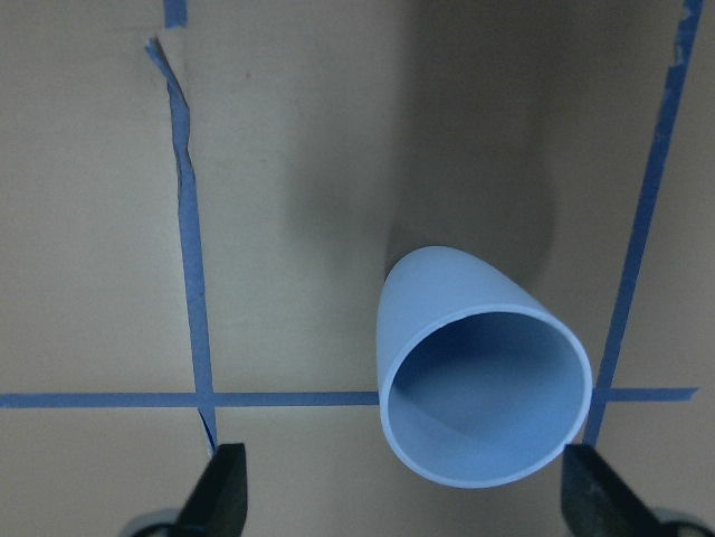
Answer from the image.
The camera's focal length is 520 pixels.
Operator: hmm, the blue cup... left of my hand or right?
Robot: right
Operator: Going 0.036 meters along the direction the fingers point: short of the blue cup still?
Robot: yes
